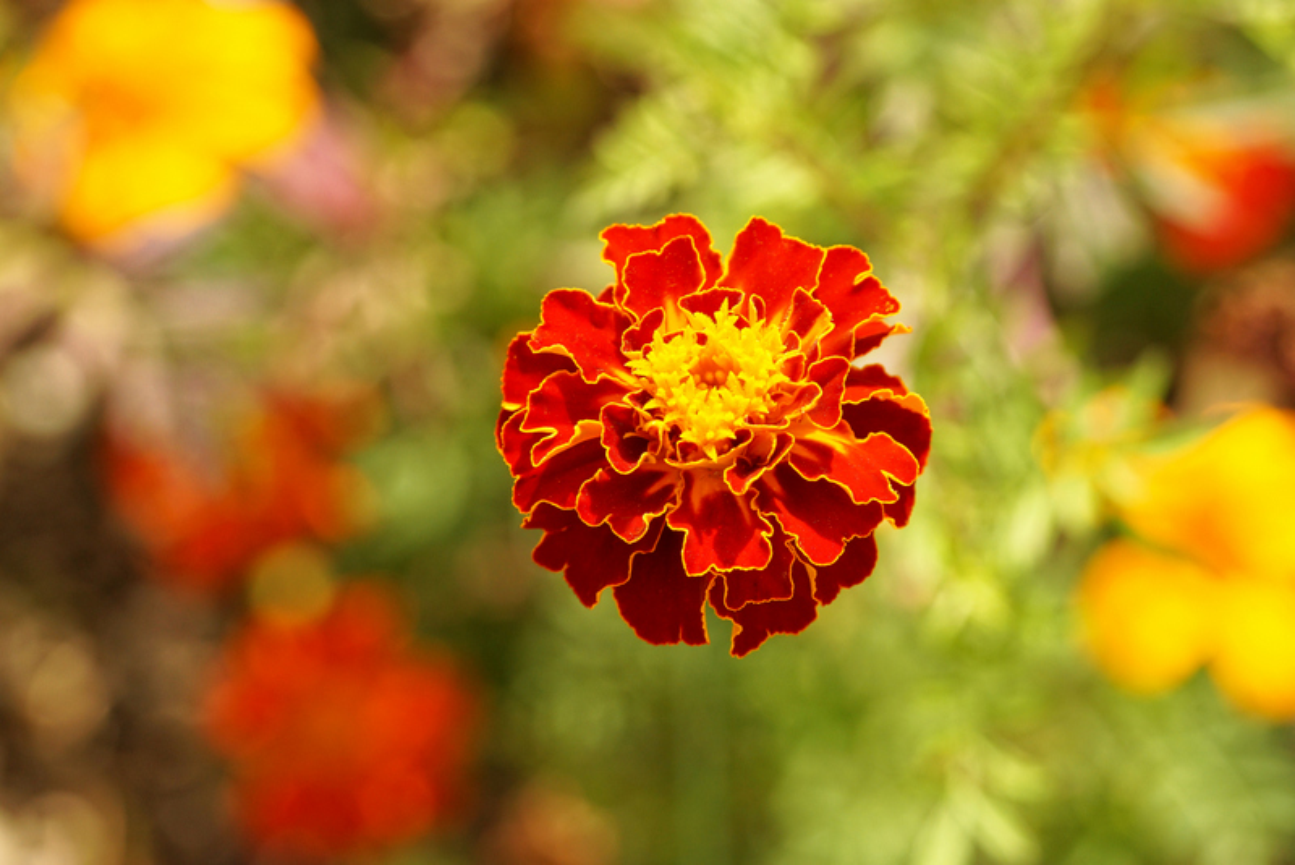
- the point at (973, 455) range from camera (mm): 231
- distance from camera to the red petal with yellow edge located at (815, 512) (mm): 170
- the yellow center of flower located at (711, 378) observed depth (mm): 177
